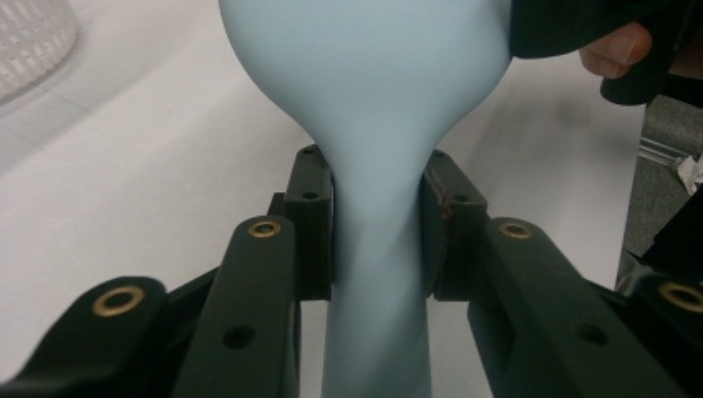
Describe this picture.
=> A dark gripper holds a smooth light blue object with a wide end and a narrower handle-like part above a white surface, with part of a white basket at the top left and a person's fingers at the top right.
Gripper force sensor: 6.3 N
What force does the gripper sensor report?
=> The gripper force sensor reports 6.3 N.
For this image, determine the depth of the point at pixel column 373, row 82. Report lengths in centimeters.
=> 7.7 cm.
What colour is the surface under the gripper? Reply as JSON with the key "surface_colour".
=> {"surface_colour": "white"}
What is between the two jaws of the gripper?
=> a smooth light blue object
